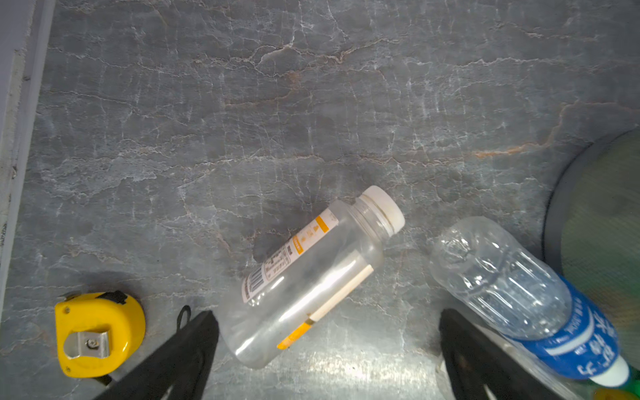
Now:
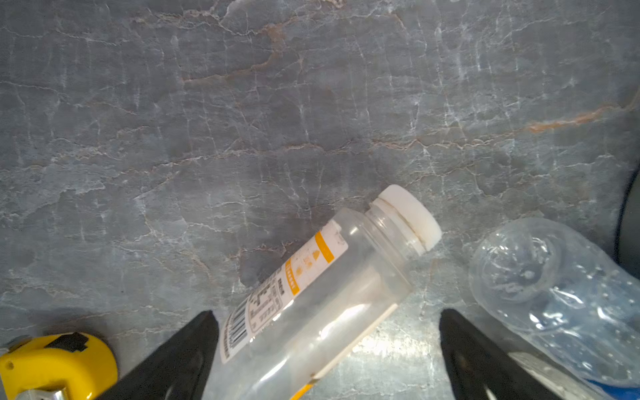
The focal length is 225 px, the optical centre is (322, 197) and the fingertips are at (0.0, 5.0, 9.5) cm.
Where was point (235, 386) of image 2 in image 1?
[250, 320]
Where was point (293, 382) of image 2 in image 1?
[294, 319]
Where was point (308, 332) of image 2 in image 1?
[307, 281]
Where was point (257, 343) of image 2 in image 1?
[270, 288]
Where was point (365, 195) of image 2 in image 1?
[353, 196]
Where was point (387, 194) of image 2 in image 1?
[368, 191]
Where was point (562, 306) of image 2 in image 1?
[483, 270]
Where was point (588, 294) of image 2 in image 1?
[500, 263]
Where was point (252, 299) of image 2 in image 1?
[266, 261]
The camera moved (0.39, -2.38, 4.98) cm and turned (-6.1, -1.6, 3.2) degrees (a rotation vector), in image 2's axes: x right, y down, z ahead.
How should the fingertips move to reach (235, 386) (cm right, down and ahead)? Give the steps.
Match in image 1: (250, 320)
Lens distortion: small
Without the rotation = (250, 320) rotated by (6.1, 1.6, -3.2) degrees = (266, 293)
Shift in y = 293 - 386 = -93 px
Pixels from centre = 293 - 197 = 96 px
Depth = (focal length * move down - pixels from centre * move ahead) / shift = (225 * (-2.38) - 96 * 4.98) / (-93) = (-535.5 - 478.08) / (-93) = -1013.58 / (-93) = 10.9 cm
Right of the camera: about -4.2 cm
Down from the camera: about 8.6 cm
From the fingertips = (right, down, depth) - fingertips = (-4.2, 8.6, 10.9) - (0.0, 5.0, 9.5) = (-4.2, 3.6, 1.4) cm
Would closing now pinch that exact spot? no
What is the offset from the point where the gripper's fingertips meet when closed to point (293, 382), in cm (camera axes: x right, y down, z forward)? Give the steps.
Match in image 1: (294, 319)
Lens distortion: small
Without the rotation = (294, 319) rotated by (6.1, 1.6, -3.2) degrees = (307, 290)
Shift in y = 290 - 382 = -92 px
Pixels from centre = 290 - 197 = 93 px
Depth = (focal length * move down - pixels from centre * move ahead) / shift = (225 * (-2.38) - 93 * 4.98) / (-92) = (-535.5 - 463.14) / (-92) = -998.64 / (-92) = 10.9 cm
Right of the camera: about -1.4 cm
Down from the camera: about 8.4 cm
From the fingertips = (right, down, depth) - fingertips = (-1.4, 8.4, 10.9) - (0.0, 5.0, 9.5) = (-1.4, 3.4, 1.4) cm
Would closing now pinch that exact spot? no
